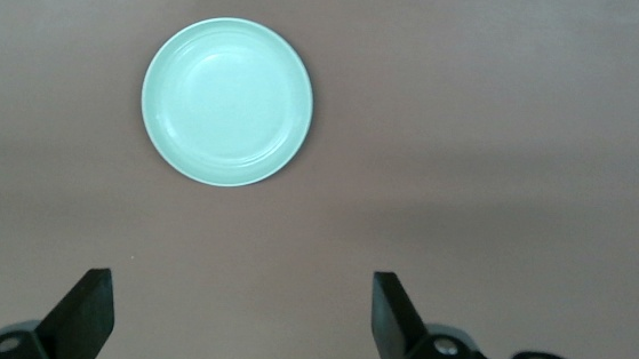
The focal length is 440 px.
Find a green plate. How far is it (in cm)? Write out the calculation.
Position in the image: (225, 93)
Opposite edges: (142, 102), (312, 102)
Size in the image = 312 - 142 = 170 px
True size ≈ 19.9 cm
Distance from the camera = focal length · true size / size in the image = 440 · 19.9 / 170 = 51.5 cm
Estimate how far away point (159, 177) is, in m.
0.56
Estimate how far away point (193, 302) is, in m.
0.58
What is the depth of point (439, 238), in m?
0.56
